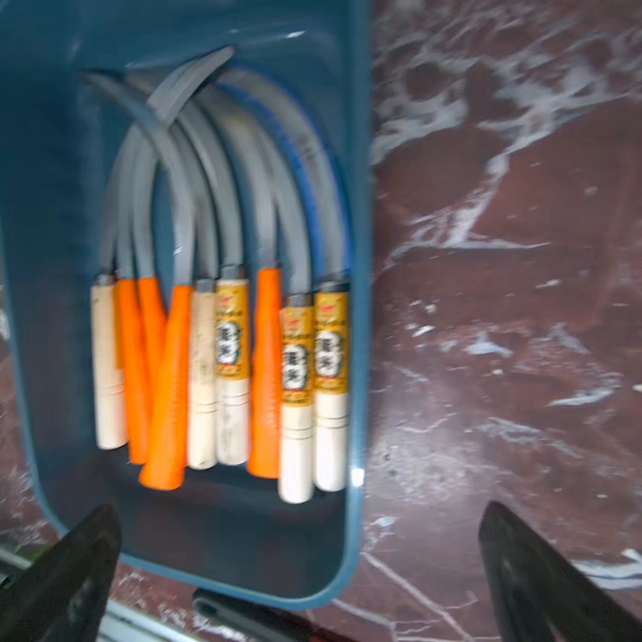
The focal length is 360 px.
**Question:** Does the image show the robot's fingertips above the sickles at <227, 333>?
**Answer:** no

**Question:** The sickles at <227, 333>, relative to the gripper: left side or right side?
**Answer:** left

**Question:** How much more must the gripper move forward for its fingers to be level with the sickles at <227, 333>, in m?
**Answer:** 0.158 m

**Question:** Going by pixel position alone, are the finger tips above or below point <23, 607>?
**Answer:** above

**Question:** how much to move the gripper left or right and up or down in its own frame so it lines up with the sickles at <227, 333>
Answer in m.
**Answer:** left by 0.052 m, down by 0.035 m

